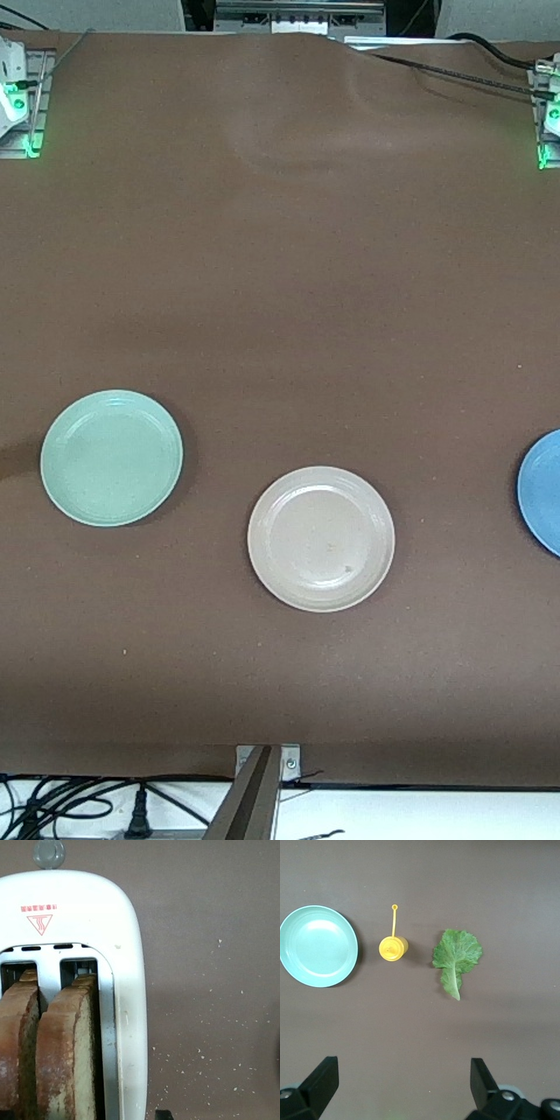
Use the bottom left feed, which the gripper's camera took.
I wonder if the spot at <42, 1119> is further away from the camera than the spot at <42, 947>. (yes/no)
No

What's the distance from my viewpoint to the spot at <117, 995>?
21.6cm

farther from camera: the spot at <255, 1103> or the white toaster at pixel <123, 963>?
The spot at <255, 1103>

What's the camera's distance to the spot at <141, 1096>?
22.6cm

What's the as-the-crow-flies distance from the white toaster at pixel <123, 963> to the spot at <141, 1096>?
9.4cm

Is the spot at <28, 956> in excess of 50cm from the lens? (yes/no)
No

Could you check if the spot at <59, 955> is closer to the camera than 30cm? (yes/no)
Yes

